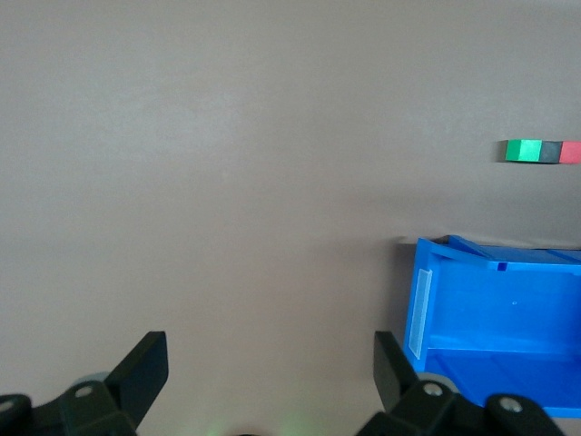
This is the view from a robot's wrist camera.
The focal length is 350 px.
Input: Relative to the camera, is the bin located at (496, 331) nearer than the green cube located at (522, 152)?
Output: nope
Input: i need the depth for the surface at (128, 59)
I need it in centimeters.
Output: It's 57 centimeters away.
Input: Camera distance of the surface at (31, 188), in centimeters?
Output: About 61 centimeters.
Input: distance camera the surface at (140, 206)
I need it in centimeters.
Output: Its depth is about 62 centimeters.
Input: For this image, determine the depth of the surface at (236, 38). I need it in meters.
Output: Looks like 0.57 meters.
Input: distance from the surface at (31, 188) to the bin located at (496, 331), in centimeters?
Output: Roughly 89 centimeters.
